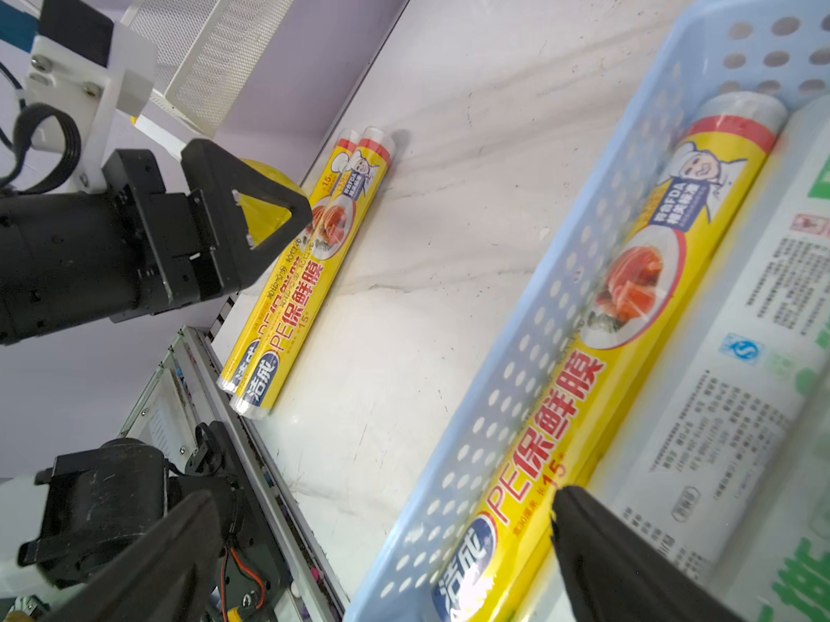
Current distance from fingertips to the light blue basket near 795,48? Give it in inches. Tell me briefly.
About 9.9 in from the light blue basket.

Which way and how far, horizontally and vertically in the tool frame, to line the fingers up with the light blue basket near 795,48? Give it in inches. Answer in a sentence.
It's 7.3 in right and 4.5 in up.

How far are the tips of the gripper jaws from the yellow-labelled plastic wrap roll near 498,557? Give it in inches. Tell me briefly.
approx 4.6 in

